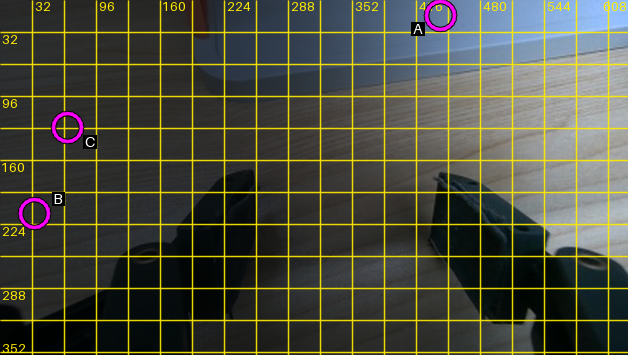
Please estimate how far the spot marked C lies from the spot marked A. The distance is about 17.3cm.
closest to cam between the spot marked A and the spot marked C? Going with the spot marked C.
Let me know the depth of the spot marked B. Roughly 11.1cm from the viewpoint.
